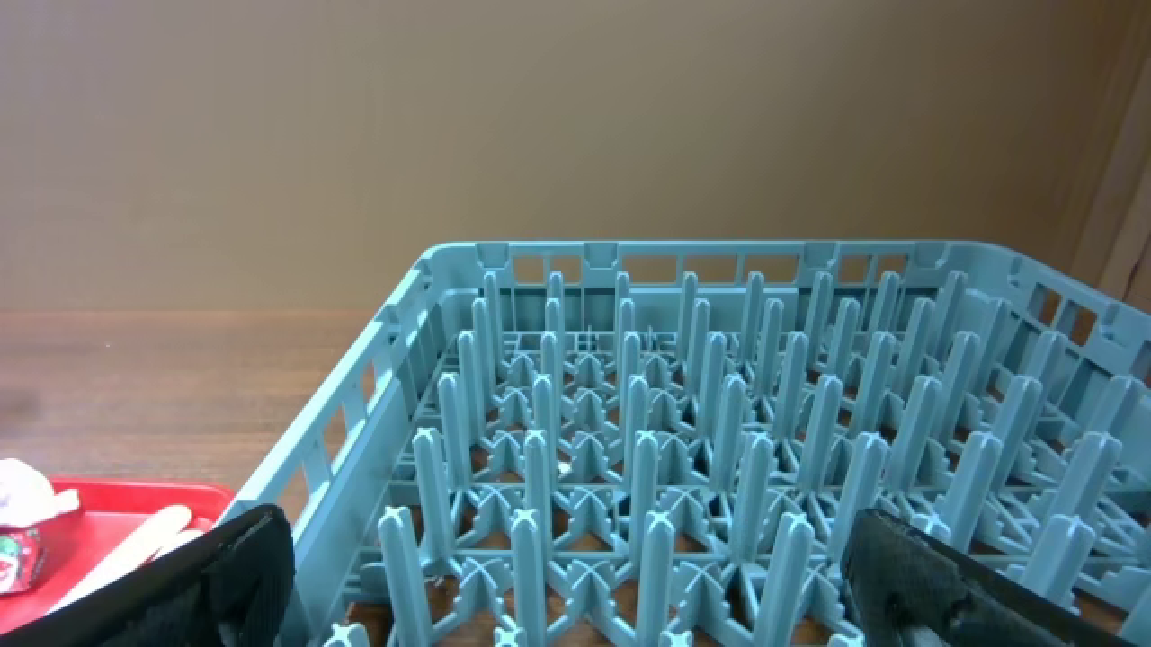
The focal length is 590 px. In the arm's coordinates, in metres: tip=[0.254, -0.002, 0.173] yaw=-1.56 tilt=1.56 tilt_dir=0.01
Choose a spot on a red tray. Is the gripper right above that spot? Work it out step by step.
Red tray: pixel (81, 536)
Going straight down, the gripper lands: below the image
Gap right in the image ≈ -0.287 m
Gap up in the image ≈ 0.177 m
Image right, in the arm's axes = (cos(yaw), sin(yaw)) = (cos(-1.56), sin(-1.56)) = (0.011, -1.000)
Image up, in the arm's axes = (-sin(yaw), cos(yaw)) = (1.000, 0.011)
Move = gap right * image right + gap up * image up = -0.287 * (0.011, -1.000) + 0.177 * (1.000, 0.011) = (0.174, 0.289) m
New position = tip + move = (0.254, -0.002) + (0.174, 0.289) = (0.428, 0.287) m
Length of the move = sqrt(0.174^2 + 0.289^2) = 0.337 m
Lined up (within 0.02 m)? 0.337 >= 0.02, so no
